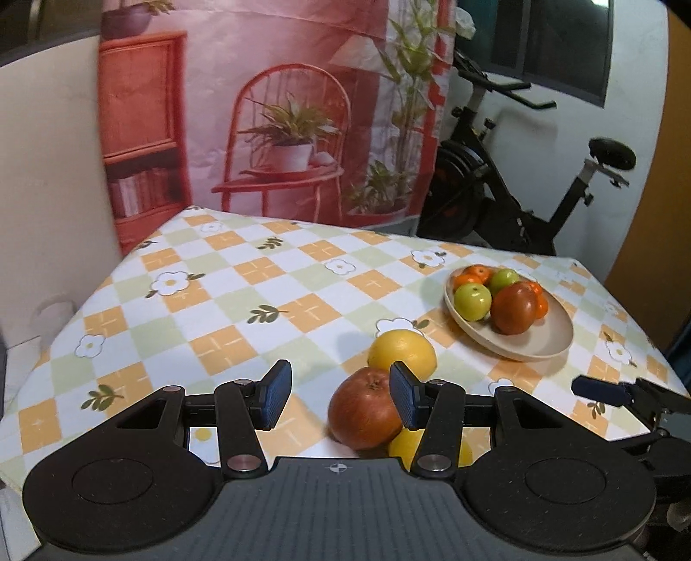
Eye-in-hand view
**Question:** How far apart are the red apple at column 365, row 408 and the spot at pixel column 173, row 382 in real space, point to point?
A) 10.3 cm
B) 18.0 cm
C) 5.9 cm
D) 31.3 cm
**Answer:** B

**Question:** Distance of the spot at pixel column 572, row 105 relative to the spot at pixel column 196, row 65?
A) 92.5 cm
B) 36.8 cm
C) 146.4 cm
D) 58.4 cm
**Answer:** C

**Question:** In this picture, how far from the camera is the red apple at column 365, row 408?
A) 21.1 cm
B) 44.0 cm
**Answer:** A

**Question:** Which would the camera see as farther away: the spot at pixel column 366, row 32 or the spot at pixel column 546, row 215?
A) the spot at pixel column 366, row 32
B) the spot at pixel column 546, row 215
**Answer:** B

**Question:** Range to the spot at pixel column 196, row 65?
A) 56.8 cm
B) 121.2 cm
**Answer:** A

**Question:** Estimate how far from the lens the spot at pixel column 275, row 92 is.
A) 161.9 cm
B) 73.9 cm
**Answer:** B

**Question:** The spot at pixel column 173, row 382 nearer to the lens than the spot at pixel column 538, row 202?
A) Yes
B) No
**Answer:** A

